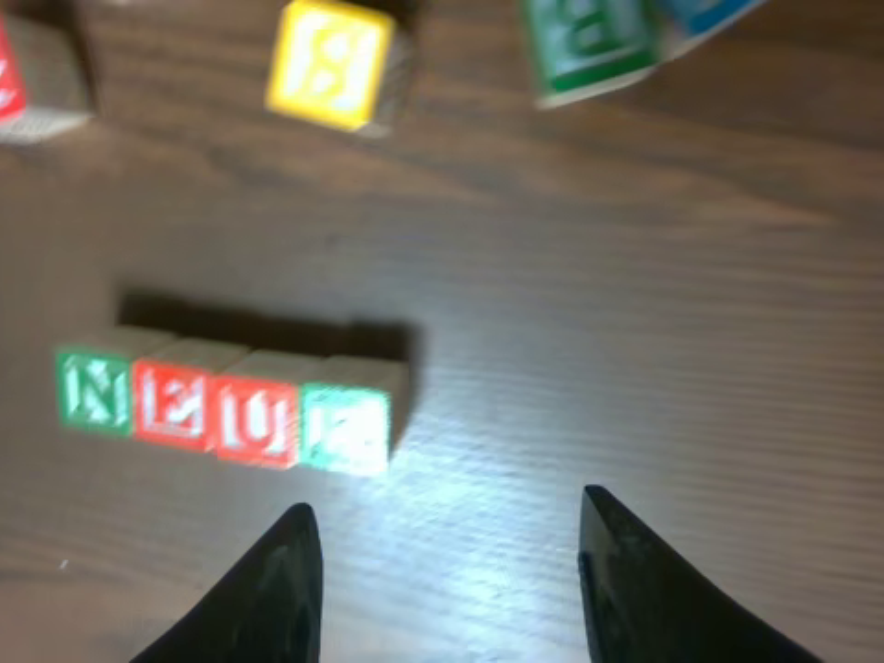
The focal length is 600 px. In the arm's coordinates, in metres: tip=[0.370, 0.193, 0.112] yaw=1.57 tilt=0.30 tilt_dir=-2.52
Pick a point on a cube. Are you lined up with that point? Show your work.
Cube: pixel (2, 65)
Going straight down, the gripper lands at: (496, 366)
Gap right in the picture: about -0.153 m
Gap up in the picture: about 0.099 m
Picture right, in the arm's axes = (cos(yaw), sin(yaw)) = (cos(1.57), sin(1.57)) = (0.001, 1.000)
Picture up, in the arm's axes = (-sin(yaw), cos(yaw)) = (-1.000, 0.001)
Move = gap right * picture right + gap up * picture up = -0.153 * (0.001, 1.000) + 0.099 * (-1.000, 0.001) = (-0.099, -0.153) m
Target = tip + move = (0.370, 0.193) + (-0.099, -0.153) = (0.271, 0.040) m
Length of the move = sqrt((-0.099)^2 + (-0.153)^2) = 0.182 m
Lined up (within 0.02 m)? 0.182 >= 0.02, so no
